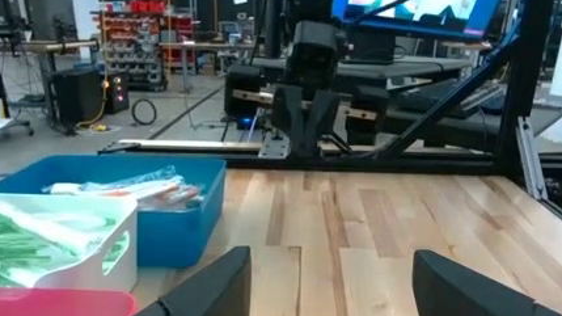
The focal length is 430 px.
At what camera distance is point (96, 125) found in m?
3.158

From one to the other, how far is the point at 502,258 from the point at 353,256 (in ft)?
0.429

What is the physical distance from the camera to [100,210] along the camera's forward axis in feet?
1.143

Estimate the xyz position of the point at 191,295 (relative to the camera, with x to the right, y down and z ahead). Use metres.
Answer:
(-0.016, 0.025, 0.076)

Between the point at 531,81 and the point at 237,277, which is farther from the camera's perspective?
the point at 531,81

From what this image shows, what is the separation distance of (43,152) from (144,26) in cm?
150.4

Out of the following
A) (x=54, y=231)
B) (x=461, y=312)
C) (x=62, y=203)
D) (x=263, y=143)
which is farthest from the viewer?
(x=263, y=143)

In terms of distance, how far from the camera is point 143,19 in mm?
3706

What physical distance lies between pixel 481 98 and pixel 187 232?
23.63 inches

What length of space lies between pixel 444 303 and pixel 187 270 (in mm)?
305

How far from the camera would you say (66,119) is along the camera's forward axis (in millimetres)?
3255

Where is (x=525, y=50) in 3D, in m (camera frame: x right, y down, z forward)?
(0.384, -0.168, 0.664)

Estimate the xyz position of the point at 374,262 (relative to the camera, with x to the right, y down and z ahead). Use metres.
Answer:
(0.080, 0.091, 0.358)

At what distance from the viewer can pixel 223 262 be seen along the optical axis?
0.312 feet

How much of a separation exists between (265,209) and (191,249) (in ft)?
0.342

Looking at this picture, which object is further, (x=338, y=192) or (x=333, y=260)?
(x=338, y=192)

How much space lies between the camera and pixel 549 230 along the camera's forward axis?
0.399 meters

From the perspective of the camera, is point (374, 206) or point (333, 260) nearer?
point (333, 260)

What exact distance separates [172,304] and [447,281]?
54 mm

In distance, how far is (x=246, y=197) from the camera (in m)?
0.470

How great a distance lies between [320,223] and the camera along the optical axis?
0.416 metres

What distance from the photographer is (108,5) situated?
12.231 ft

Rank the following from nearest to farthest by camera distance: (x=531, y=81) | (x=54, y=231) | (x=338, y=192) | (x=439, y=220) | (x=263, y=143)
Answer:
(x=54, y=231) < (x=439, y=220) < (x=338, y=192) < (x=263, y=143) < (x=531, y=81)
